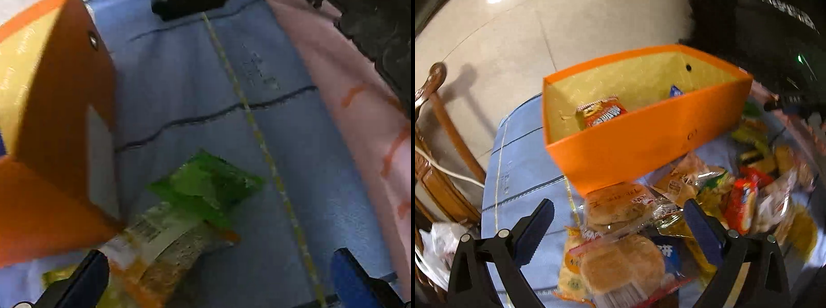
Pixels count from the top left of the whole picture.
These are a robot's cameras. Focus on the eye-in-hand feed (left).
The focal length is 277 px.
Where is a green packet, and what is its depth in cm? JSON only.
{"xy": [206, 186], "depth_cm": 17.3}
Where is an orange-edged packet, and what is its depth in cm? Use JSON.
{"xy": [156, 250], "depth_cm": 15.7}
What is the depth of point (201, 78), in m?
0.25
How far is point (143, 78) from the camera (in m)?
0.27
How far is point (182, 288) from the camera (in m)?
0.17
